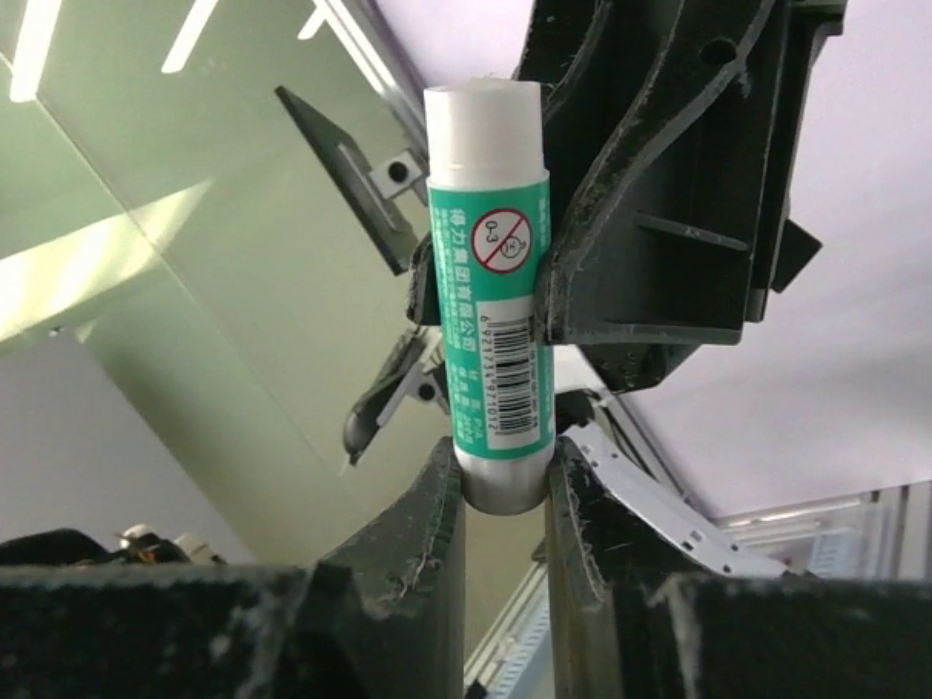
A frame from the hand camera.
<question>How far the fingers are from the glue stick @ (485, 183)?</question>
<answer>6.7 cm</answer>
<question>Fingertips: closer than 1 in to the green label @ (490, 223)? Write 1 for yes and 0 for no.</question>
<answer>0</answer>
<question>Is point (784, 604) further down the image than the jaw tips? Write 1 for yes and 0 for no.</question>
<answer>1</answer>
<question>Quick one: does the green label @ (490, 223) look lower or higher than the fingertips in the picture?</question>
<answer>higher</answer>
